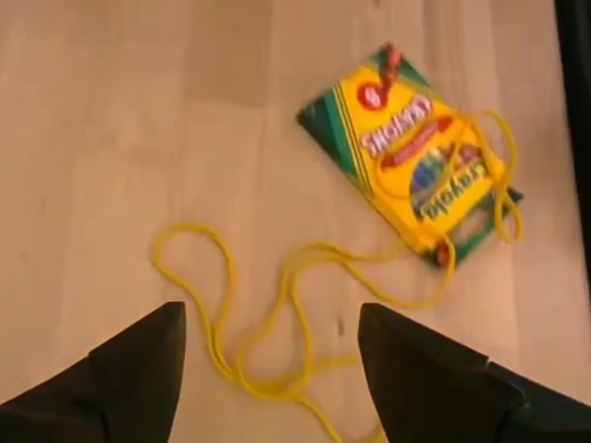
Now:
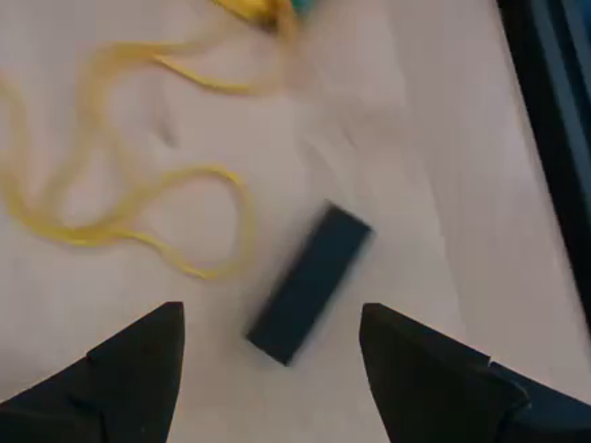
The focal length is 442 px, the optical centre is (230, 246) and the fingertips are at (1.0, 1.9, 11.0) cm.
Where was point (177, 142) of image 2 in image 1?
[347, 331]
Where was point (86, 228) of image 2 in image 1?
[265, 385]
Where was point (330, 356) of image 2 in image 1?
out of view
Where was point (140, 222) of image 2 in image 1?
[309, 391]
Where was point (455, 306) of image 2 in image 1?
out of view
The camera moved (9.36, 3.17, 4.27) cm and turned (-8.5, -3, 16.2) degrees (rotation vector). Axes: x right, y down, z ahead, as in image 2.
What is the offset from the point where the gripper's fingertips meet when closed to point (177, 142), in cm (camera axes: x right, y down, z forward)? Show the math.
Match in image 1: (347, 331)
Lens distortion: small
Corrected for the turn = (347, 331) rotated by (8.5, 3, -16.2) degrees = (380, 227)
Disparity in x = 380 - 177 = 203 px
Pixels from centre = 380 - 230 = 150 px
Depth = (focal length * move right - pixels from centre * move ahead) / disparity = (442 * 9.36 - 150 * 4.27) / 203 = (4137.12 - 640.5) / 203 = 3496.62 / 203 = 17.2 cm
Right of the camera = (x - centre x) * depth / focal length = (177 - 230) * 17.2 / 442 = -2.1 cm
Down from the camera = (y - centre y) * depth / focal length = (142 - 246) * 17.2 / 442 = -4.0 cm
From the fingertips = (right, down, depth) - fingertips = (-2.1, -4.0, 17.2) - (1.0, 1.9, 11.0) = (-3.1, -5.9, 6.2) cm
Would closing now pinch that exact spot? no
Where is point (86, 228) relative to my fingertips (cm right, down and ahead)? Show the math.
Match in image 1: (265, 385)
Lens distortion: small
Corrected for the turn = (265, 385) rotated by (8.5, 3, -16.2) degrees = (314, 299)
Disparity in x = 314 - 86 = 228 px
Pixels from centre = 314 - 230 = 84 px
Depth = (focal length * move right - pixels from centre * move ahead) / disparity = (442 * 9.36 - 84 * 4.27) / 228 = (4137.12 - 358.68) / 228 = 3778.44 / 228 = 16.6 cm
Right of the camera = (x - centre x) * depth / focal length = (86 - 230) * 16.6 / 442 = -5.4 cm
Down from the camera = (y - centre y) * depth / focal length = (228 - 246) * 16.6 / 442 = -0.7 cm
From the fingertips = (right, down, depth) - fingertips = (-5.4, -0.7, 16.6) - (1.0, 1.9, 11.0) = (-6.4, -2.6, 5.6) cm
Would closing now pinch that exact spot? no
